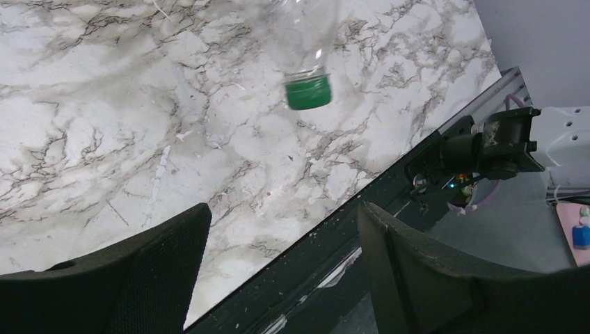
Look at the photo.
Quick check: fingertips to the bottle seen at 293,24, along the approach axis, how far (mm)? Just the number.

319

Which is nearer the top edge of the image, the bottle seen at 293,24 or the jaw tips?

the bottle seen at 293,24

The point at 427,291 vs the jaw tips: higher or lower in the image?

lower

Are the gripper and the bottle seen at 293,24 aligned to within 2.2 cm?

no

